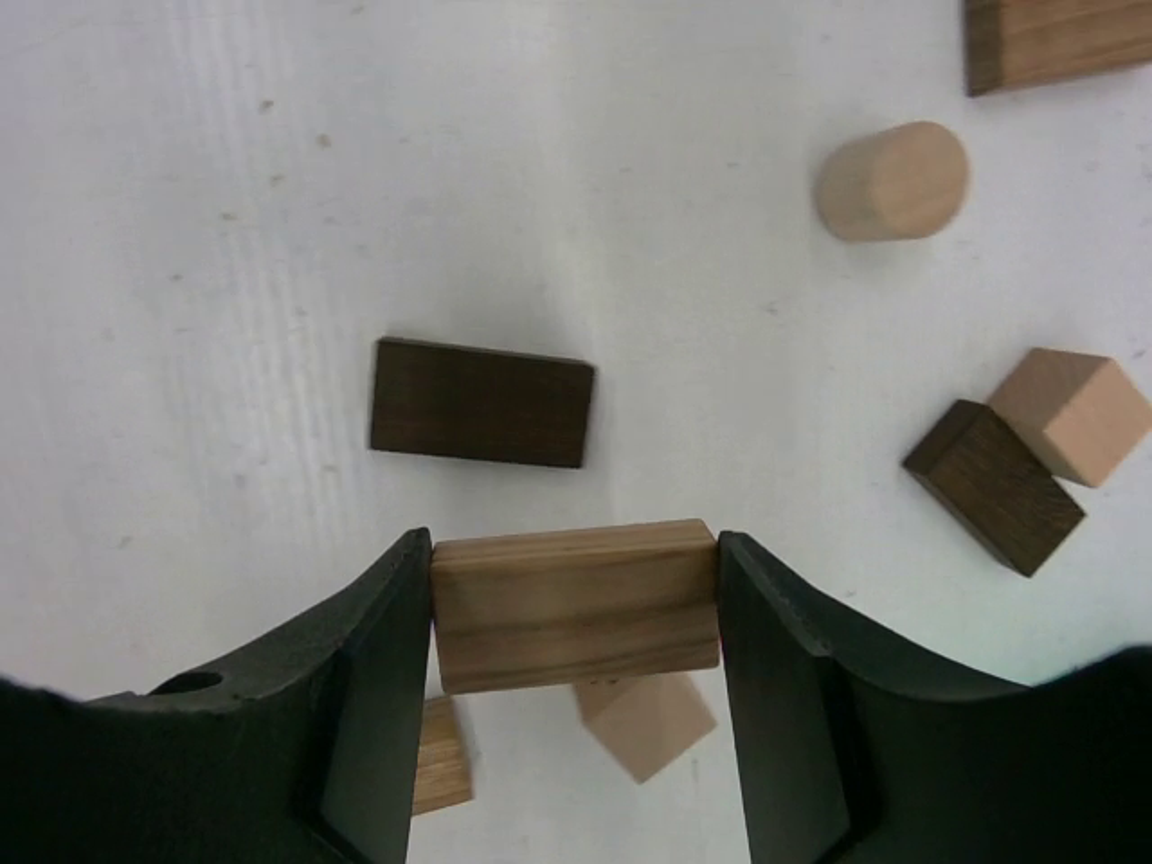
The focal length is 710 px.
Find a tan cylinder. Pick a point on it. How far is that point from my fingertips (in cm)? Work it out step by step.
Where the fingertips would meet: at (583, 528), depth ≈ 14.9 cm
Tan cylinder: at (891, 180), depth ≈ 18.1 cm
Ahead = object depth - fingertip depth = 18.1 - 14.9 = 3.2 cm
Right of the fingertips ≈ 7.9 cm
Down from the fingertips ≈ -8.5 cm
Total distance = sqrt(ahead^2 + right^2 + down^2) = sqrt(3.2^2 + 7.9^2 + (-8.5)^2) = 12.0 cm
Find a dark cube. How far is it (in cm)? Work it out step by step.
Pixel: (990, 488)
Edges: (959, 523), (1028, 452)
Size in the image = sqrt((1028 - 959)^2 + (523 - 452)^2) = 99 px
True size ≈ 3.1 cm
Depth = focal length * true size / size in the image = 710 * 3.1 / 99 = 22.2 cm
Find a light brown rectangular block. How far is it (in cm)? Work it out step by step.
Pixel: (576, 614)
Edges: (570, 532), (583, 679)
Size in the image = sqrt((583 - 570)^2 + (679 - 532)^2) = 148 px
True size ≈ 2.9 cm
Depth = focal length * true size / size in the image = 710 * 2.9 / 148 = 13.9 cm
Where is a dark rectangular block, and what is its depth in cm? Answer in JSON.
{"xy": [483, 405], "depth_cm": 19.0}
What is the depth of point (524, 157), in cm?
19.0
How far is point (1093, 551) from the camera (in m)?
0.254
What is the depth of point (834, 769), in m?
0.075
